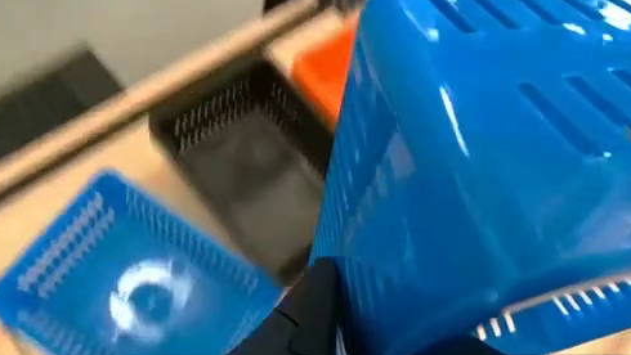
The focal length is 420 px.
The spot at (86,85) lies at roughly 69.2cm from the camera.
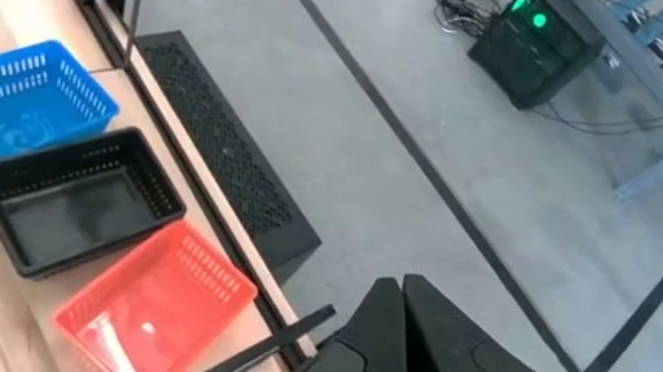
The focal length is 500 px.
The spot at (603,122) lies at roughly 296.4cm from the camera.
